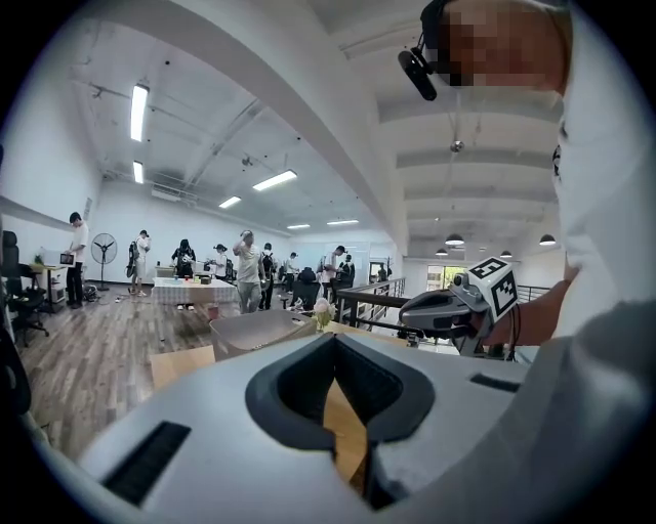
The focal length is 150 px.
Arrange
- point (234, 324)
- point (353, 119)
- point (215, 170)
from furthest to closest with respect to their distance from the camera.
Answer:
point (215, 170)
point (353, 119)
point (234, 324)

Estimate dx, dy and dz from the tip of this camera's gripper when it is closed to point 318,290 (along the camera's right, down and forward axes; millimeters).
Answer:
(-209, 485, 2605)

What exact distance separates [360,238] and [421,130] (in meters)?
3.978

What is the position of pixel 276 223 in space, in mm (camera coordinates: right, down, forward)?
(-2224, -1524, 6179)

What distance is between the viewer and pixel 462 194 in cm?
335.0

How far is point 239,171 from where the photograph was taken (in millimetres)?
3427

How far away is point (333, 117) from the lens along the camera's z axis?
0.882 metres

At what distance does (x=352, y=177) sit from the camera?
1431 mm

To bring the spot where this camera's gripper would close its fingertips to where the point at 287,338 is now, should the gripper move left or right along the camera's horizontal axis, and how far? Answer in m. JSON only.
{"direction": "left", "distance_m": 0.146}

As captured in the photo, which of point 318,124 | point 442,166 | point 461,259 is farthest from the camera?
point 461,259

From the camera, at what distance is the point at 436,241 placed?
5247 mm

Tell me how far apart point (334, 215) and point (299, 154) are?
123.84 inches

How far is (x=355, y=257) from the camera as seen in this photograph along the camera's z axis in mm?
5534

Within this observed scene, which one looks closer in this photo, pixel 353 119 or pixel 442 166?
pixel 353 119

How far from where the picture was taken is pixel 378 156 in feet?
6.258

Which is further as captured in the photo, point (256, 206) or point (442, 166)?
point (256, 206)

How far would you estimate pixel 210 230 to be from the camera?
4488 millimetres

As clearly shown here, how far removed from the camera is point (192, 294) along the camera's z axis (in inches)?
65.42

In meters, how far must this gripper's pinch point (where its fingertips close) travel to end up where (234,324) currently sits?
0.576

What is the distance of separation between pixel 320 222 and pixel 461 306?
239.74 inches

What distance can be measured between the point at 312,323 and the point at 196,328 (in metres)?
2.578

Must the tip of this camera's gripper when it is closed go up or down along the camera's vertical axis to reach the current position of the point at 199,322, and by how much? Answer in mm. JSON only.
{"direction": "down", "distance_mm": 1029}

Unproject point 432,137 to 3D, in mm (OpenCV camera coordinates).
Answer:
(1872, -2246, 2075)

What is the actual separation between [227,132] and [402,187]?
434.1 cm

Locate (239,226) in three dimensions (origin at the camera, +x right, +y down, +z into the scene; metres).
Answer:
(-3.451, -1.280, 5.374)

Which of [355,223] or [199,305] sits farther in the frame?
[355,223]

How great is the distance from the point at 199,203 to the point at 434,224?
832.5 centimetres
